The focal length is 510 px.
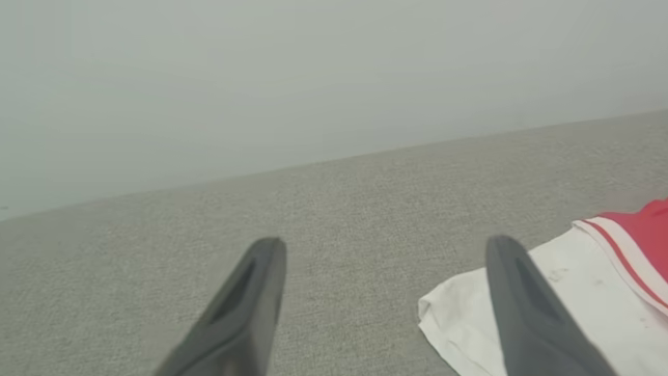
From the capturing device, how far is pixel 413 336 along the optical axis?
24.8 centimetres

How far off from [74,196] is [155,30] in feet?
0.73

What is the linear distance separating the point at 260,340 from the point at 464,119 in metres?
0.58

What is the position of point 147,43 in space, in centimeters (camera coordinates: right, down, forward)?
(-19.0, -14.9, 56.1)

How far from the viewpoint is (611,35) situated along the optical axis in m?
0.59

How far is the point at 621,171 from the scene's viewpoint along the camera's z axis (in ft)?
1.17

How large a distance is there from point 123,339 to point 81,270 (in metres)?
0.09

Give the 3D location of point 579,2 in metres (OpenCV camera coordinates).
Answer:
(0.286, -0.219, 0.571)

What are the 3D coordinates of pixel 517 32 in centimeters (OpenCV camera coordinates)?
(21.4, -18.3, 58.3)

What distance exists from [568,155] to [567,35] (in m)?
0.27

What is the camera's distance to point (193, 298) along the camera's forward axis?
0.997 ft

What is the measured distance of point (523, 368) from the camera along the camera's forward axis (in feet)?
0.25

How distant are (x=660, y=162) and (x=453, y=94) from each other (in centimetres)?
28.7

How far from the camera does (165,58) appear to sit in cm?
56.8

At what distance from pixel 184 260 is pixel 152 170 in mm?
309

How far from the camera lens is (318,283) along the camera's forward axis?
295 millimetres

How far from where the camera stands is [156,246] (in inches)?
14.44

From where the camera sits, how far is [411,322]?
0.26 m

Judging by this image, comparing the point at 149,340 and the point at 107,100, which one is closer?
the point at 149,340

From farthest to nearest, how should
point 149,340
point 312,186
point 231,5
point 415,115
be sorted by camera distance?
point 415,115 > point 231,5 > point 312,186 > point 149,340

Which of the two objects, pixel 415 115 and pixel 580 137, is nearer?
pixel 580 137

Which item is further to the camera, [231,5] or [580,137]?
[231,5]

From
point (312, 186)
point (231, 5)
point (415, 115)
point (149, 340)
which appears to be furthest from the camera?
point (415, 115)
